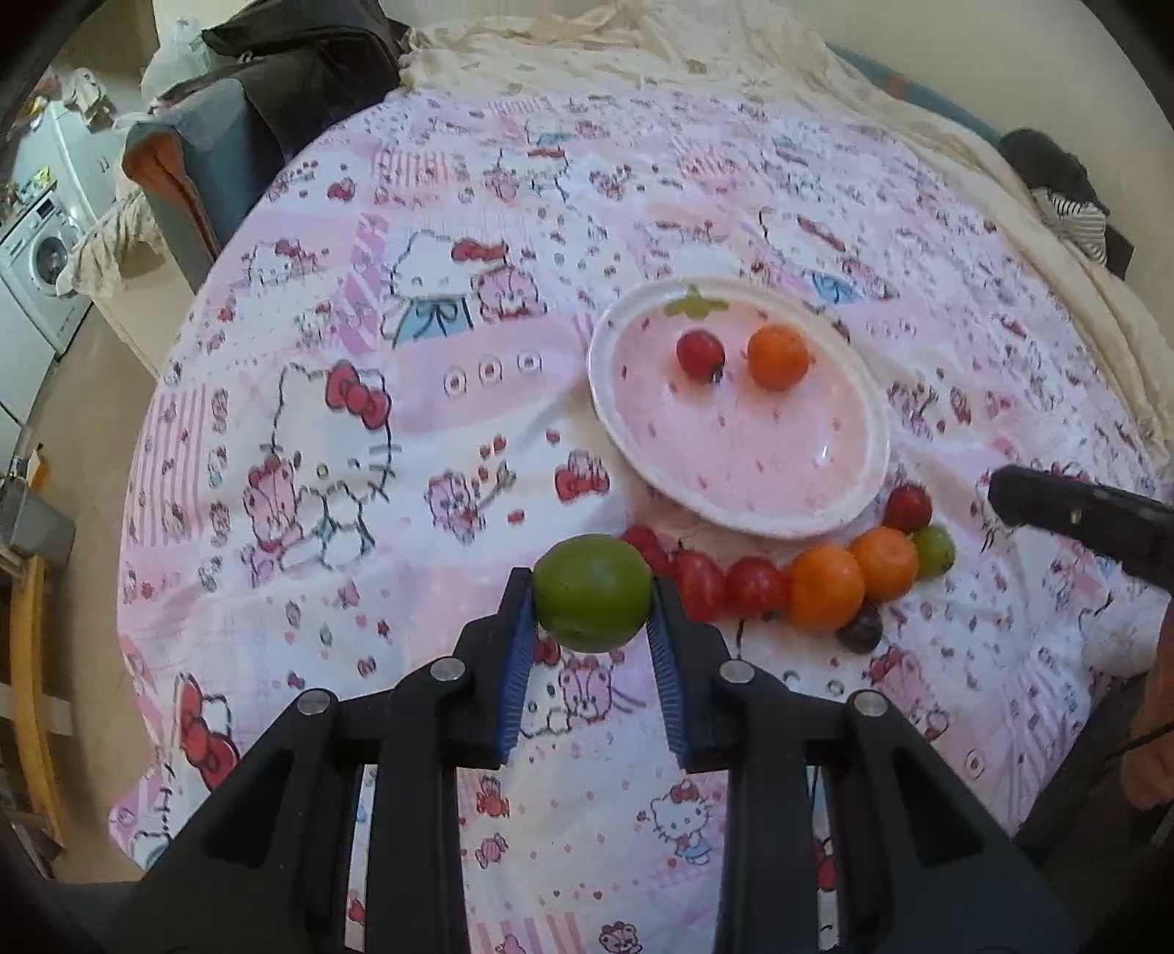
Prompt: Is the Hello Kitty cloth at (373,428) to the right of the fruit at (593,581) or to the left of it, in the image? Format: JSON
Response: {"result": "left"}

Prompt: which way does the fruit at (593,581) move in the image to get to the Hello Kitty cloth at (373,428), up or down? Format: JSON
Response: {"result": "up"}

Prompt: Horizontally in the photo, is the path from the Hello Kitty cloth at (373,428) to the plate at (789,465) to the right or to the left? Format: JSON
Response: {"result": "right"}

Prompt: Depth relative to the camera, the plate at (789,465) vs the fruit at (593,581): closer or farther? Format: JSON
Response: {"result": "farther"}

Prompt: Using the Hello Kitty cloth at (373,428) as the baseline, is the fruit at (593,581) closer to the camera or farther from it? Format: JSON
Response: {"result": "closer"}

